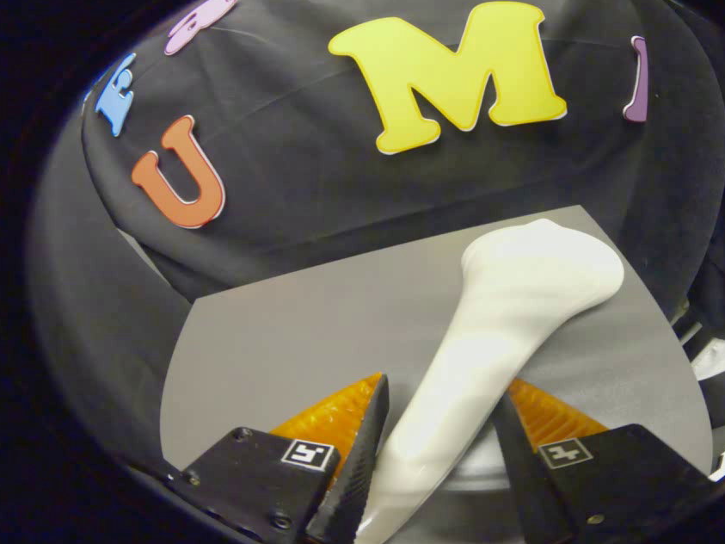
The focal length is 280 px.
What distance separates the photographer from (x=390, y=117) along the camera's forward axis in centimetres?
41.5

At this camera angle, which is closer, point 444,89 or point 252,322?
point 252,322

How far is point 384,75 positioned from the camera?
1.148ft

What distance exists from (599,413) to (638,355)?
50mm

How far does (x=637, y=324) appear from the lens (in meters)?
0.105

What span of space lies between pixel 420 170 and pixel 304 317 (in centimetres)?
40.3

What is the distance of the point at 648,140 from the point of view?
0.270m

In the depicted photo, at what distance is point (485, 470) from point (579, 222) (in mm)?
236

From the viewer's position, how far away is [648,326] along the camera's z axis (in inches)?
3.89

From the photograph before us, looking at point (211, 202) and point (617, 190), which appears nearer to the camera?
point (617, 190)

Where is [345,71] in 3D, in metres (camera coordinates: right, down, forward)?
(-0.066, -0.390, 0.359)

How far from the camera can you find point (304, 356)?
20.3cm

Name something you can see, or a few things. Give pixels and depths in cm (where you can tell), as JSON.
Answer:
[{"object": "grey tabletop", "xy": [288, 342], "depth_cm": 22.1}, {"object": "white garment steamer", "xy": [519, 290]}]

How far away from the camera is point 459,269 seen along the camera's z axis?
0.205 metres

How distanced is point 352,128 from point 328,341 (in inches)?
17.20

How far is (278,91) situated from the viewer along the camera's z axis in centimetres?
39.6

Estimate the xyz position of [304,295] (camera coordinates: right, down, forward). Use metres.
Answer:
(-0.056, 0.025, 0.258)

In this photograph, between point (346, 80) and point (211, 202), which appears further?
point (211, 202)
